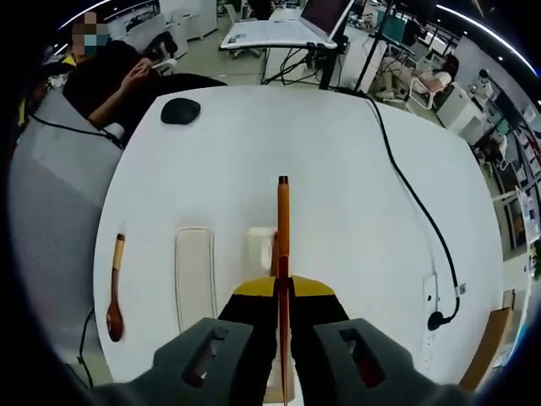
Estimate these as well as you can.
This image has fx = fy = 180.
distance between the chopstick seen at (283, 221) and the case seen at (260, 246):
4.0in
the chopstick seen at (283, 221) camera depth:
5.0in
the black mouse seen at (179, 110) distance from viewpoint:
11.4in
estimated depth of the case seen at (260, 246):
8.5in
measured depth of the spot at pixel (329, 265):
8.4in
depth gap the spot at pixel (161, 117) vs the spot at pixel (298, 212):
2.1in
estimated depth of the lid seen at (195, 276):
7.6in
